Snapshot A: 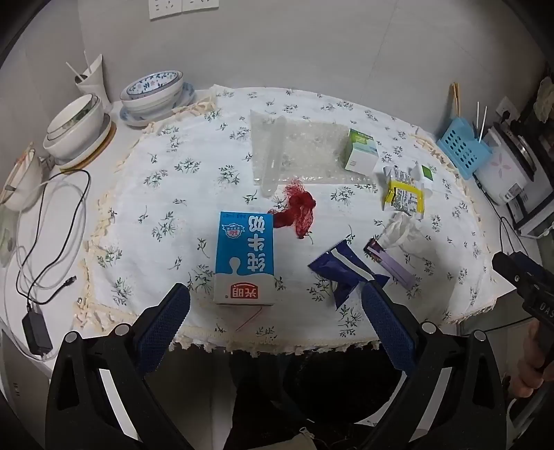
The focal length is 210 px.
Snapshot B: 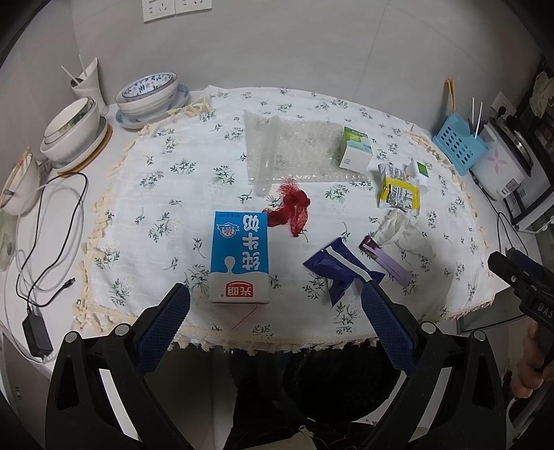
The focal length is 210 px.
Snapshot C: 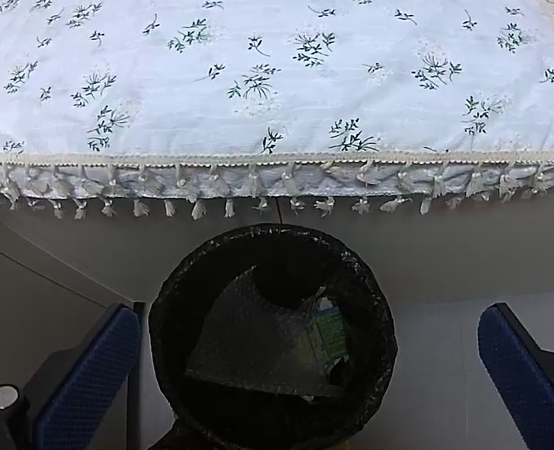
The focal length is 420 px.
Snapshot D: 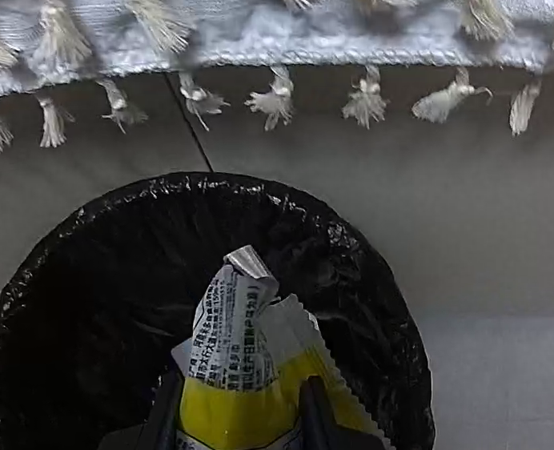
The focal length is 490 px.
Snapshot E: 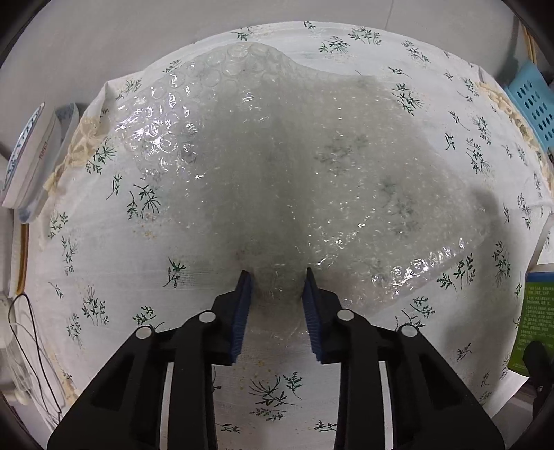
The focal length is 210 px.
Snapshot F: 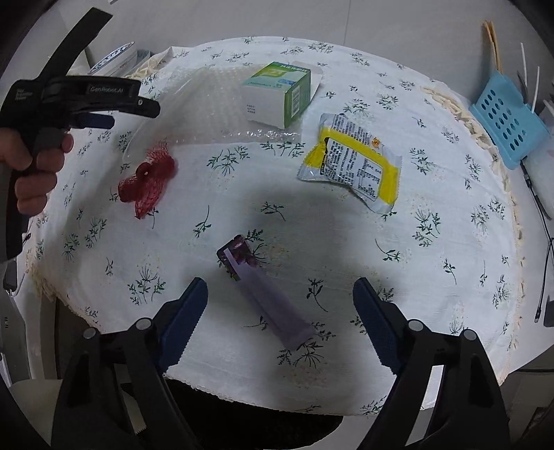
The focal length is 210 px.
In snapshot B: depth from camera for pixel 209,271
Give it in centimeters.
Close to 26.3 centimetres.
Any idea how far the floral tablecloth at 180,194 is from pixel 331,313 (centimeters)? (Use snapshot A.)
Somewhere around 27.8 centimetres.
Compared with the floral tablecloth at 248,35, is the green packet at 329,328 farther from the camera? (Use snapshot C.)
Yes.
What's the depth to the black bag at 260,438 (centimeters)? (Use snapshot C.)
It's roughly 46.4 centimetres from the lens.
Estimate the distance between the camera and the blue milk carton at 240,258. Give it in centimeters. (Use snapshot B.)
The blue milk carton at 240,258 sits about 23.4 centimetres away.
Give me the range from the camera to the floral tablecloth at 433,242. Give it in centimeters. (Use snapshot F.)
Close to 17.8 centimetres.
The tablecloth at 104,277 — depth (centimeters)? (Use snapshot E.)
About 13.9 centimetres from the camera.
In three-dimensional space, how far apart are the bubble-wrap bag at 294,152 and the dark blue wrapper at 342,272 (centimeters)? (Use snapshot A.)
Estimated: 23.3 centimetres.
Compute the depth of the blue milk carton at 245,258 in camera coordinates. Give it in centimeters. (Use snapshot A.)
The camera is 23.2 centimetres from the blue milk carton at 245,258.
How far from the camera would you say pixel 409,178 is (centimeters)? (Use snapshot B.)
I'd estimate 34.0 centimetres.
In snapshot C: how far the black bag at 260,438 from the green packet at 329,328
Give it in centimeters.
Around 21.3 centimetres, point to point.
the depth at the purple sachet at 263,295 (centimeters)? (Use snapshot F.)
Looks like 16.5 centimetres.
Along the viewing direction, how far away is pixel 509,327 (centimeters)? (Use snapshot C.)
Roughly 9.0 centimetres from the viewpoint.
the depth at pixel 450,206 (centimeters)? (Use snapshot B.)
Estimated at 37.8 centimetres.
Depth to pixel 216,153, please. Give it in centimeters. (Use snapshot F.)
I'd estimate 21.6 centimetres.
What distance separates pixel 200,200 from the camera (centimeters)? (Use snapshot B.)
Close to 30.7 centimetres.
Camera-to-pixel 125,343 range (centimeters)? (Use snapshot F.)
About 5.3 centimetres.
